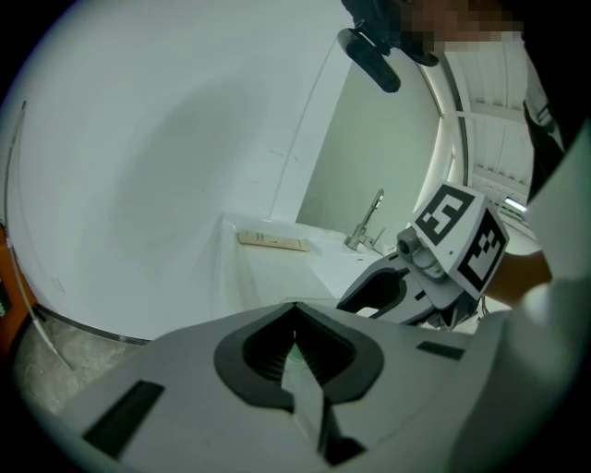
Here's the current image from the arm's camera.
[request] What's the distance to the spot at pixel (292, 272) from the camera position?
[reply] Approximately 29.4 centimetres.
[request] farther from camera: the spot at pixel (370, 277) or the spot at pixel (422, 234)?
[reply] The spot at pixel (370, 277) lies farther out.
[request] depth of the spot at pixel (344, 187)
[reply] 73.0 centimetres or so.
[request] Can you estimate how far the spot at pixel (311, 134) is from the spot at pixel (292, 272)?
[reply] Looks like 38.9 centimetres.
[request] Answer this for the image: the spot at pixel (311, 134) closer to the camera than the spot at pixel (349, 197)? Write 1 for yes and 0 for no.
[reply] 1
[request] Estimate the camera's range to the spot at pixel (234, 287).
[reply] Approximately 17.0 centimetres.
